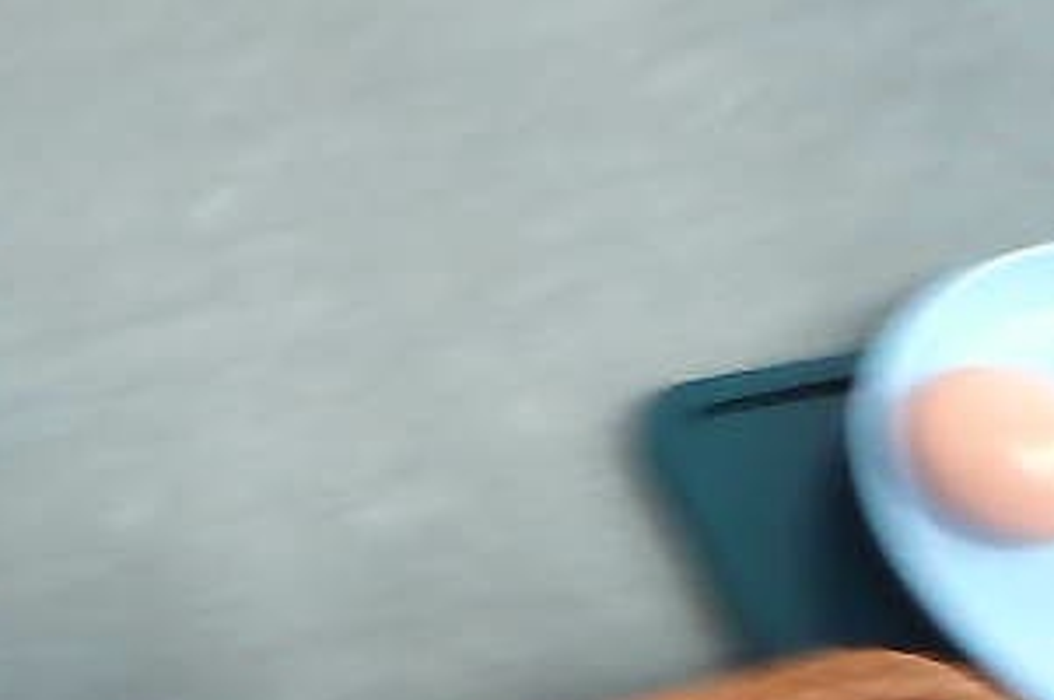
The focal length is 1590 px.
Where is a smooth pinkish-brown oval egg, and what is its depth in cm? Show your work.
Position in the image: (1013, 449)
Opposite edges: (1015, 369), (1015, 540)
Size in pixels = 540 - 369 = 171 px
Actual size ≈ 4.8 cm
Depth = focal length * actual size / size in pixels = 1590 * 4.8 / 171 = 44.6 cm
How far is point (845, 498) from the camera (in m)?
0.467
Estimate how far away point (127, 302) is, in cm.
50.9
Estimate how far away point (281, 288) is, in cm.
51.6
